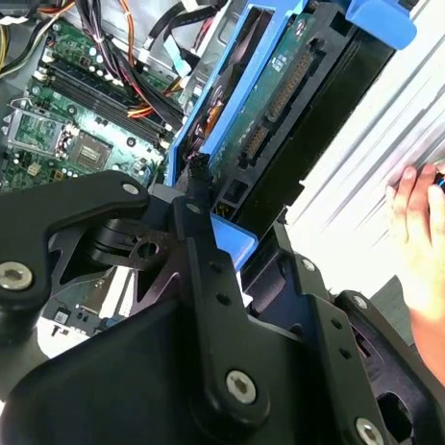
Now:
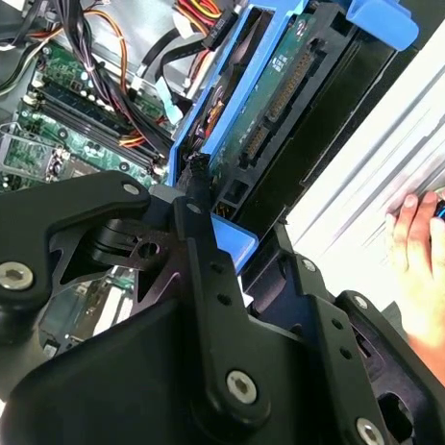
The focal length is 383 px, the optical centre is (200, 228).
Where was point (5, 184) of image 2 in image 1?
[16, 160]
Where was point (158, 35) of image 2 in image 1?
[163, 9]
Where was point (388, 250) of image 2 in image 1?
[389, 223]
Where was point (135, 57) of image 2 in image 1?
[141, 32]
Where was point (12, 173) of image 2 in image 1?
[23, 149]
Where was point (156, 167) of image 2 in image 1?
[162, 141]
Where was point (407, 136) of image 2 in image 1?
[405, 109]
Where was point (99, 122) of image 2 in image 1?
[107, 96]
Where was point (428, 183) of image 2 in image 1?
[427, 155]
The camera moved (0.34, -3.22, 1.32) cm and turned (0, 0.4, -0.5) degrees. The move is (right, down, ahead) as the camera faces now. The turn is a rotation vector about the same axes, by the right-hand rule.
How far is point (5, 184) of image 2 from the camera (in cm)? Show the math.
Same point in image 1: (16, 160)
Lens distortion: small
Without the rotation = (16, 160) rotated by (0, -0.4, 0.5) degrees = (13, 158)
Parallax in y = 158 − 184 = -26 px
Pixels from centre = 158 − 228 = -70 px
Depth = (focal length × move down − pixels from centre × move ahead) / parallax = (383 × (-3.22) − (-70) × 1.32) / (-26) = (-1233.26 − (-92.4)) / (-26) = -1140.86 / (-26) = 43.9 cm
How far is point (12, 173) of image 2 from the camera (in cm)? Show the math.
Same point in image 1: (23, 149)
Lens distortion: small
Without the rotation = (23, 149) rotated by (0, -0.4, 0.5) degrees = (20, 147)
Parallax in y = 147 − 173 = -26 px
Pixels from centre = 147 − 228 = -81 px
Depth = (focal length × move down − pixels from centre × move ahead) / parallax = (383 × (-3.22) − (-81) × 1.32) / (-26) = (-1233.26 − (-106.92)) / (-26) = -1126.34 / (-26) = 43.3 cm
